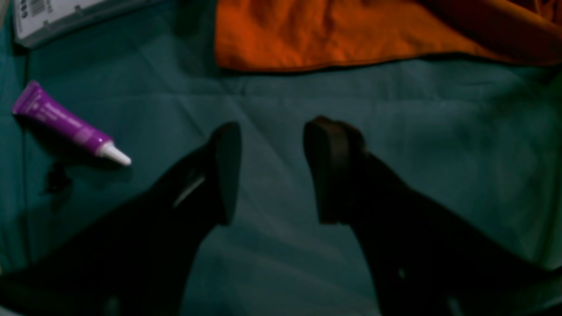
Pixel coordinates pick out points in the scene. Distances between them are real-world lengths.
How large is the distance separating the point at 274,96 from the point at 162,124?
0.270 ft

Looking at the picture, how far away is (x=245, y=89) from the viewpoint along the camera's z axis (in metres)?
0.176

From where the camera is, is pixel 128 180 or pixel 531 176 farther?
pixel 531 176

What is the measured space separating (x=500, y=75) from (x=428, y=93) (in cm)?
7.1

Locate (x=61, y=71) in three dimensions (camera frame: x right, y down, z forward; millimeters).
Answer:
(-152, -61, 159)

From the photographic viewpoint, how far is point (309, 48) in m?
0.178

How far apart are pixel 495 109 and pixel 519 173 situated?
0.059 m

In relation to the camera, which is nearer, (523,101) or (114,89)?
(114,89)

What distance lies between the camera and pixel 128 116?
165mm

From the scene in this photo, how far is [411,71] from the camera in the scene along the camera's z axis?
192mm

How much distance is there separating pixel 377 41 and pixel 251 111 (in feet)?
0.361

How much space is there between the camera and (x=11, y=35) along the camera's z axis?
0.498ft

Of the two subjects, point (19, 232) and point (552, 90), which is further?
point (552, 90)

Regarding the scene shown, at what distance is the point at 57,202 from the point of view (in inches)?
6.26

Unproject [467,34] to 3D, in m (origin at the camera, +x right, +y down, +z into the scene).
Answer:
(0.148, -0.103, 0.192)

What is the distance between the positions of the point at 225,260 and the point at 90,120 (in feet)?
0.443

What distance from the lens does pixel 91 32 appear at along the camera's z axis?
0.161 m

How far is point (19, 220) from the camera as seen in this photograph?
0.509 feet

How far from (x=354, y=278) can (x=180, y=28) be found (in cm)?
22.8

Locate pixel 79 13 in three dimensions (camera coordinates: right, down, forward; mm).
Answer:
(-129, -92, 146)

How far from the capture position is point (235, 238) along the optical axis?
17.5cm
